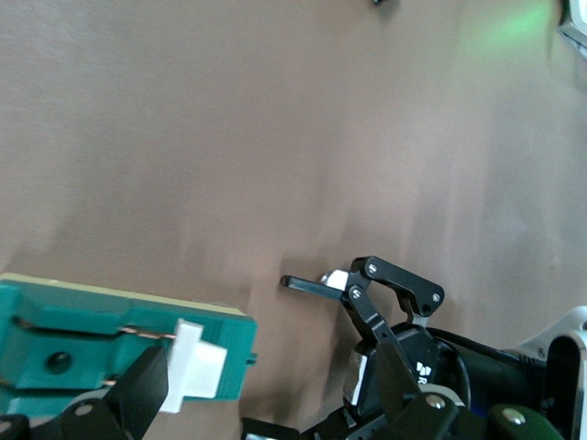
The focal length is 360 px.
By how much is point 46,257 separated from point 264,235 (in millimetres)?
116

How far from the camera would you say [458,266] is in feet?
1.103

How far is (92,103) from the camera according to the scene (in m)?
0.176

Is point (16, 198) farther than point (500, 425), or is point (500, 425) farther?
point (16, 198)

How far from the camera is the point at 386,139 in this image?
281 millimetres

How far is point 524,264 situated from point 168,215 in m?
0.388

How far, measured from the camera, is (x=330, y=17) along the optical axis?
250 mm

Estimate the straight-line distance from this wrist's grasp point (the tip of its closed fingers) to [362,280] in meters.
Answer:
0.070

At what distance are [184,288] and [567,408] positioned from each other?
0.199 meters

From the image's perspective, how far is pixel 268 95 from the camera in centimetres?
22.6

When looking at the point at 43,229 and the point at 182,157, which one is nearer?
the point at 43,229

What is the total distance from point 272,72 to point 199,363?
0.176m

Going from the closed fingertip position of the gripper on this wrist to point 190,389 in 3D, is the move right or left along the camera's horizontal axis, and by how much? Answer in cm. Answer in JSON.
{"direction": "left", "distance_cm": 3.8}

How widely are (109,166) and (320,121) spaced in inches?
5.42

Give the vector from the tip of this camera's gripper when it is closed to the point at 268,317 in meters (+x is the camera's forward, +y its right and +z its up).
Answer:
(0.068, -0.007, -0.003)

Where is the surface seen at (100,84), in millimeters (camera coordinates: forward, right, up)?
(177, -98, 69)

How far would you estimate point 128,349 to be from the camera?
150mm

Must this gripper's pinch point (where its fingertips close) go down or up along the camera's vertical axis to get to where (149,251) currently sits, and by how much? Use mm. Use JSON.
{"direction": "up", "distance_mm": 43}

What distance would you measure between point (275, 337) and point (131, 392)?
0.127 metres

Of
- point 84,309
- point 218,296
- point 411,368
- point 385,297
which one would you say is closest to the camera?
point 84,309

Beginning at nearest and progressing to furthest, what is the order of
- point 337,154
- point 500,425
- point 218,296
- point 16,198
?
point 500,425, point 16,198, point 218,296, point 337,154

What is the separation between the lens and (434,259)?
31.7cm

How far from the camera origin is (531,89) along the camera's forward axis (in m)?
0.395

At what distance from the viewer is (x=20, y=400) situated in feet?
0.417

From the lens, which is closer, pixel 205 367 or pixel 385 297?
pixel 205 367

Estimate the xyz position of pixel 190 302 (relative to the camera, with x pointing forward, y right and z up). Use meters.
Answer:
(0.198, -0.059, -0.046)

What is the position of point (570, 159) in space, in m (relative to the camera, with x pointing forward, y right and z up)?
(0.447, 0.350, 0.078)
